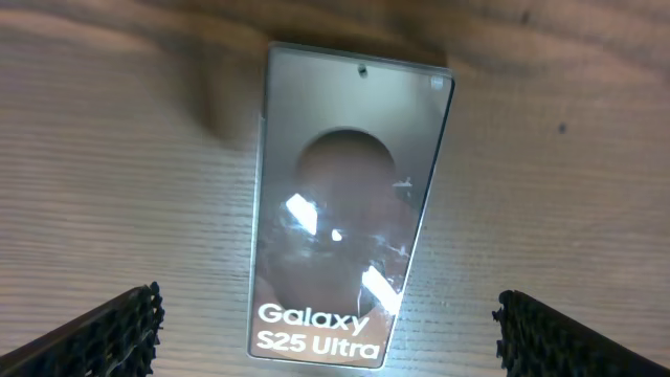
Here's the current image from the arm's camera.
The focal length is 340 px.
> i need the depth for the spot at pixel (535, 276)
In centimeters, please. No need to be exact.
19 centimeters
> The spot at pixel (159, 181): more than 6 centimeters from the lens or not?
yes
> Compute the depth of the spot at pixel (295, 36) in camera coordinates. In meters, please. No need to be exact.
0.14 meters
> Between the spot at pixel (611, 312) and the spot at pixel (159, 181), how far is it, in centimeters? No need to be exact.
26 centimeters
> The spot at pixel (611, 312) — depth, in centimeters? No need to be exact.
20 centimeters
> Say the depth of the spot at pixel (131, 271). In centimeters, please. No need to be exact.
17 centimeters
